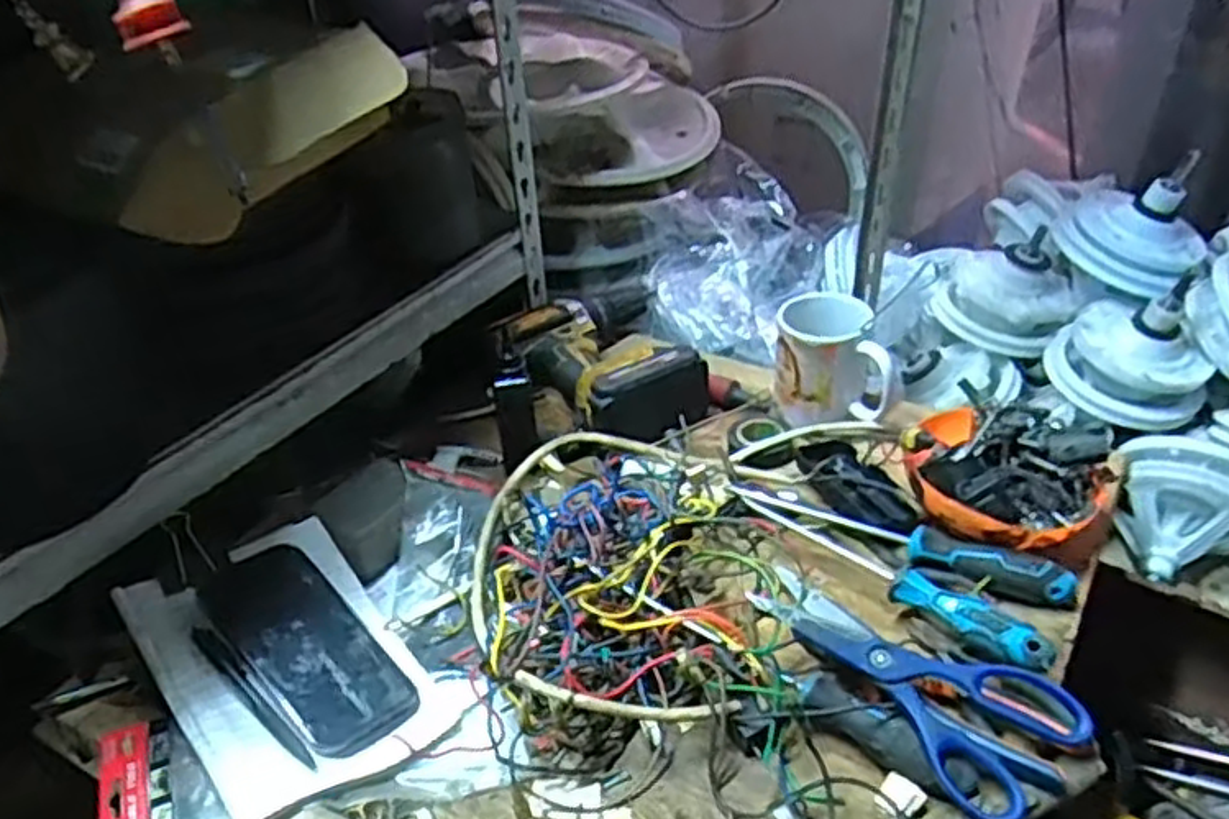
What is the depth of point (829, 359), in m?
0.791
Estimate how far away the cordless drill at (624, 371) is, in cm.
89.7
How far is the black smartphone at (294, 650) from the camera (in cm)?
63.8
